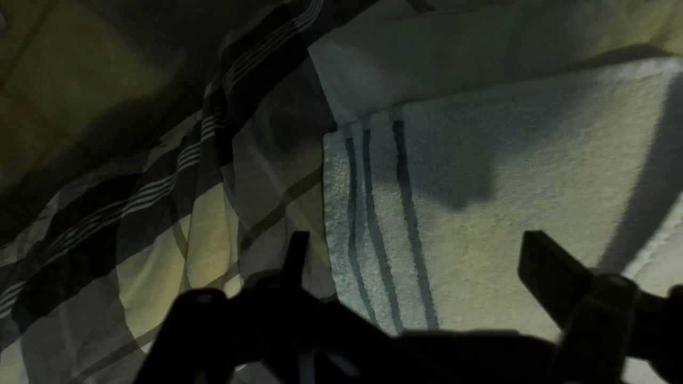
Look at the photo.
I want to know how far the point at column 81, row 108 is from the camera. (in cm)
Around 100.0 cm.
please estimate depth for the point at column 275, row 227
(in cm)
Somewhere near 29.5 cm.
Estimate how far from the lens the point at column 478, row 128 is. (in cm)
Around 21.1 cm.
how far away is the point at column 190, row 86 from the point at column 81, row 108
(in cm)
About 29.3 cm.
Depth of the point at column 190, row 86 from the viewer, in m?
Roughly 0.974 m from the viewpoint.
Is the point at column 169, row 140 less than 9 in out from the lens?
nope
